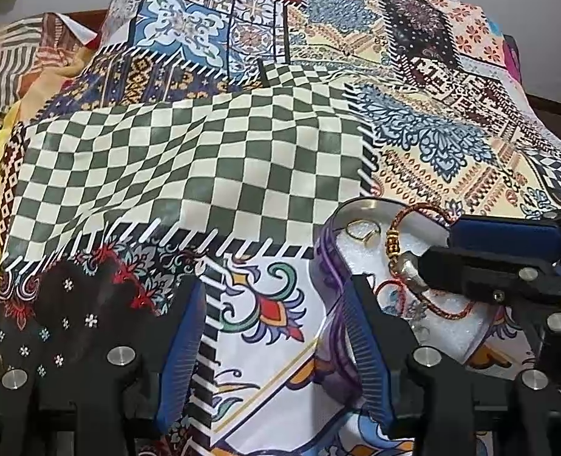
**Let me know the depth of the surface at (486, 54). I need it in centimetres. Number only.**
58.2

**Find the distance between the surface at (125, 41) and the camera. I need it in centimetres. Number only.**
38.0

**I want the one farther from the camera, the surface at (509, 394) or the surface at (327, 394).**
surface at (327, 394)

